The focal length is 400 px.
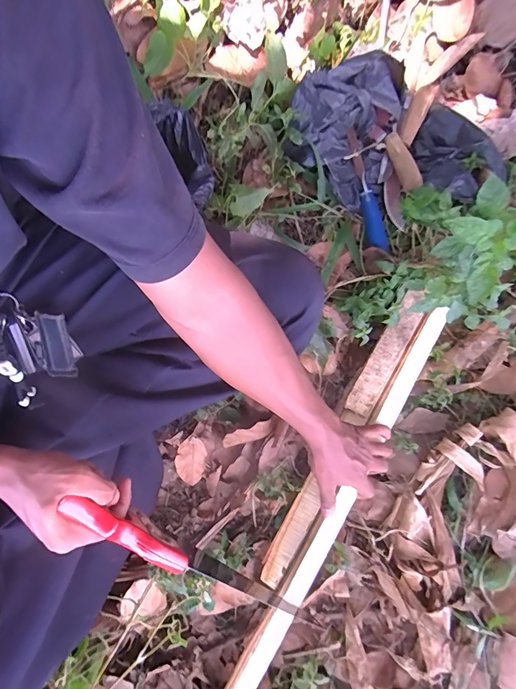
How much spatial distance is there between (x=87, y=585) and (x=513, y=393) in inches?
24.83

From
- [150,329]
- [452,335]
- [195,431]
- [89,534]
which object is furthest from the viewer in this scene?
[452,335]

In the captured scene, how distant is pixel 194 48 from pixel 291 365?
18.46 inches

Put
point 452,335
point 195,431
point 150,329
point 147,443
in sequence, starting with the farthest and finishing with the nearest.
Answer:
point 452,335, point 195,431, point 147,443, point 150,329

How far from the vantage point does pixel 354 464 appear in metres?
0.505

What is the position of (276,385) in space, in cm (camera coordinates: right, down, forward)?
(1.6, 4.0, 39.0)

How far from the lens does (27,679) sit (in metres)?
0.365

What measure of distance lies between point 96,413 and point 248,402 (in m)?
0.208

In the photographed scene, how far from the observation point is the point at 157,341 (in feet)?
1.396

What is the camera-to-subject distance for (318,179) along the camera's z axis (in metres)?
0.585

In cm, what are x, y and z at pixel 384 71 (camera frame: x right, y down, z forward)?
(15.8, -34.7, 53.6)

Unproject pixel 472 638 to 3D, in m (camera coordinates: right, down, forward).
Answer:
(0.296, 0.411, 0.571)

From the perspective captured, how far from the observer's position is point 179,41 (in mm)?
545

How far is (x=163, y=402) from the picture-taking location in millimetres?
433

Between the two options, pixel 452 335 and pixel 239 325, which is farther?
pixel 452 335

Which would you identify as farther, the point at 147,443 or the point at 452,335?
the point at 452,335

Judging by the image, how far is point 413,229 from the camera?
61.3cm

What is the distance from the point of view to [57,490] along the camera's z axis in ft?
1.010

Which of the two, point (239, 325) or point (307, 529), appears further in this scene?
point (307, 529)

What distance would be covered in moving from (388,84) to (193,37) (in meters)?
0.270

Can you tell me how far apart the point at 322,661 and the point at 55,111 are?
68.7cm

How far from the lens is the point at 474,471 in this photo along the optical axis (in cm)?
57.6

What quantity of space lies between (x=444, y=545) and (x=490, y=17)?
0.767 meters
